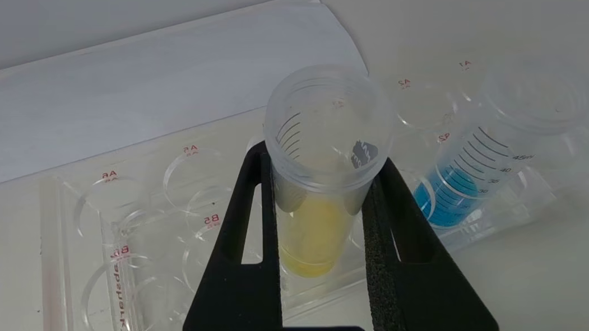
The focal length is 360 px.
1. Tell me which of the spot at (44, 164) and the spot at (194, 319) sits nearer to the lens.
the spot at (194, 319)
2. Quick one: depth of the spot at (29, 314)?
19.2 cm
3. Under 60 cm from the camera, the spot at (49, 6)? Yes or no?
yes
4. Based on this photo, what's the distance between the spot at (569, 299) and the spot at (29, 314)?
29.6 cm
